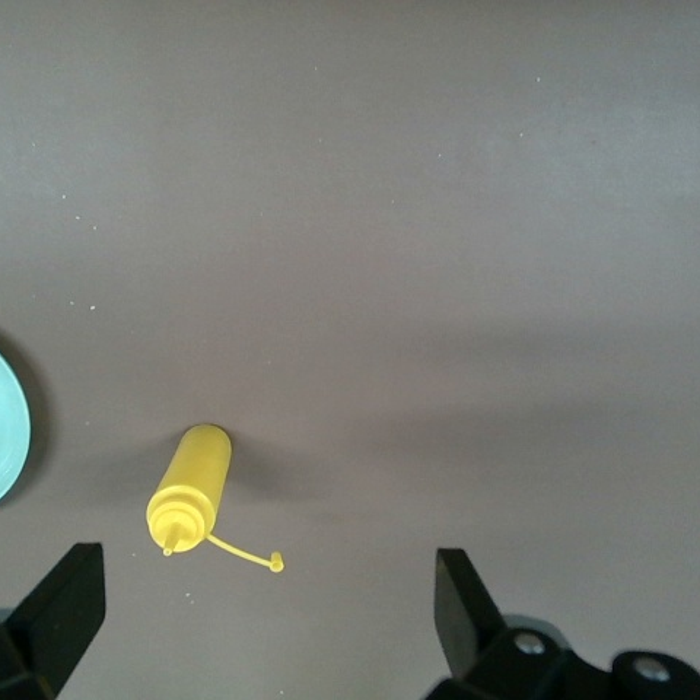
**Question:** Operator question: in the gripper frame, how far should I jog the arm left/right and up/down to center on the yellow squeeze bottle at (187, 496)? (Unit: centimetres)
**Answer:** Move the gripper 7.4 cm to the left and 6.5 cm down.

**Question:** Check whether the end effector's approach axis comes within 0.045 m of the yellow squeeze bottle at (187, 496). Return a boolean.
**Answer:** false

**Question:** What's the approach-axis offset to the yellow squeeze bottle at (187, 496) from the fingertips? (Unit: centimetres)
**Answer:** I'd say 21.9 cm.

